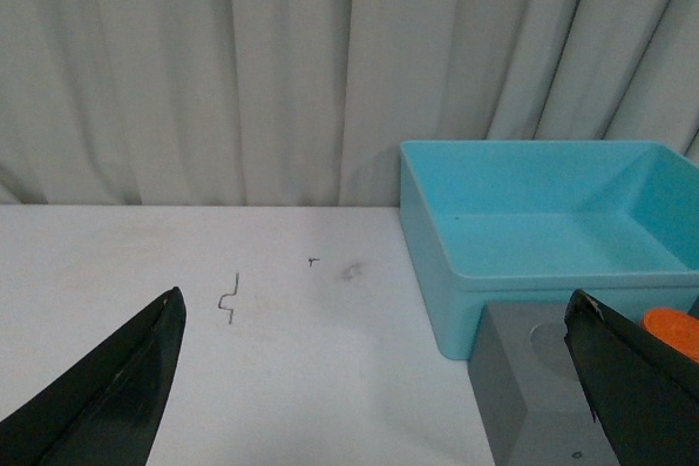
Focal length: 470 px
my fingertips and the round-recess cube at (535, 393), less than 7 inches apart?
No.
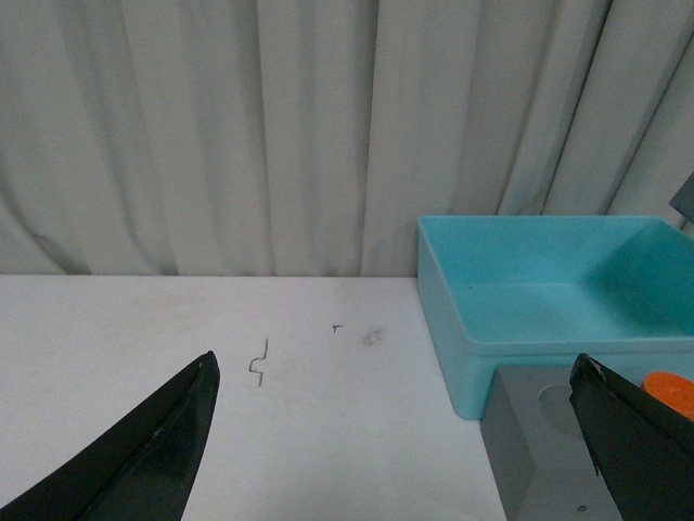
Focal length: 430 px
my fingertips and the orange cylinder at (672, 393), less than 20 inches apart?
Yes.
